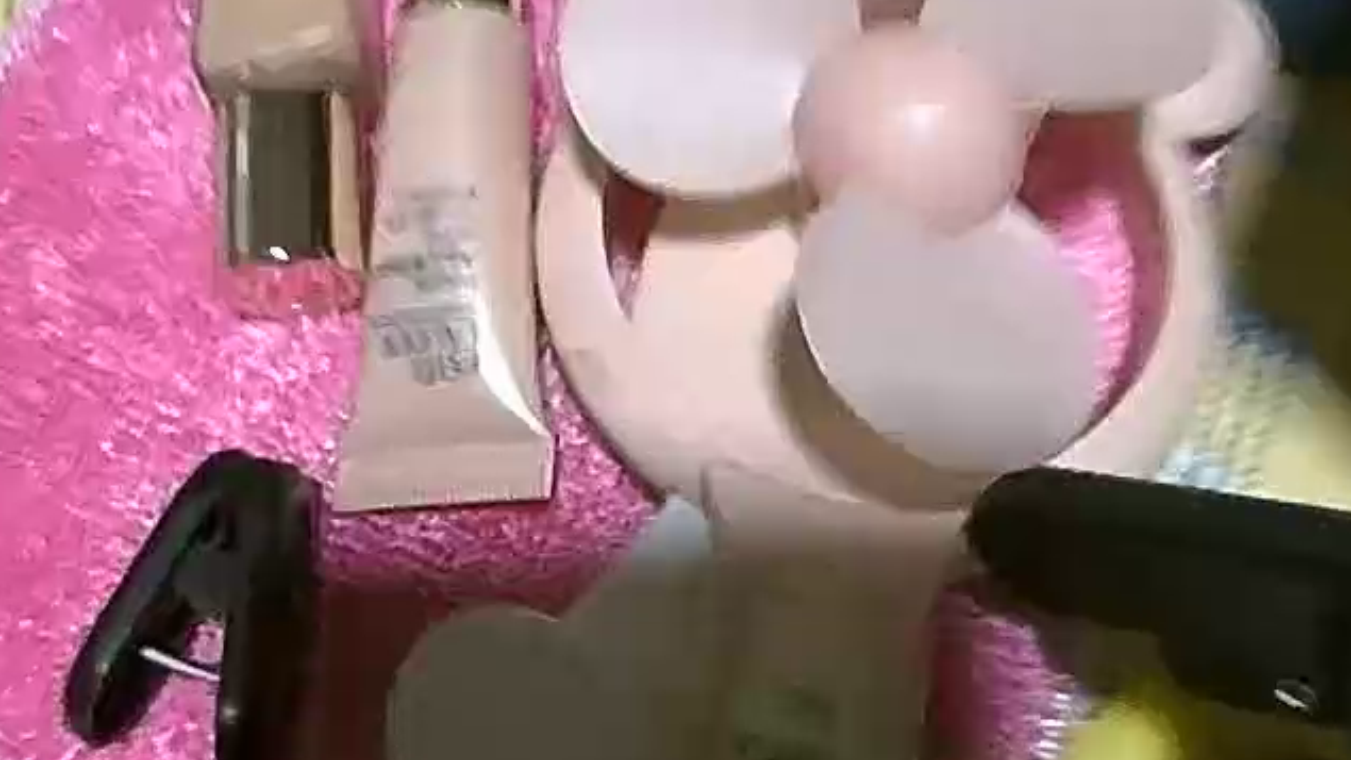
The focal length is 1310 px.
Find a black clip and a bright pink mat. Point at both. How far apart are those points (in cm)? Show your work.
Black clip: at (205, 629), depth ≈ 15.5 cm
Bright pink mat: at (56, 352), depth ≈ 17.0 cm
Difference across the image ≈ 4.5 cm
Depth difference = 17.0 − 15.5 = 1.5 cm
Straight-line distance = √(difference across the image² + depth difference²) = √(4.5² + 1.5²) = 4.7 cm
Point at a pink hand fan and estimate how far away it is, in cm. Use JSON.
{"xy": [907, 182], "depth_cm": 12.4}
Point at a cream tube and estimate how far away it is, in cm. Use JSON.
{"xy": [449, 267], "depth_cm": 15.4}
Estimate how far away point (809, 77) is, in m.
0.129
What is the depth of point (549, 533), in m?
0.157
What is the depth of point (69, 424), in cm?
16.7
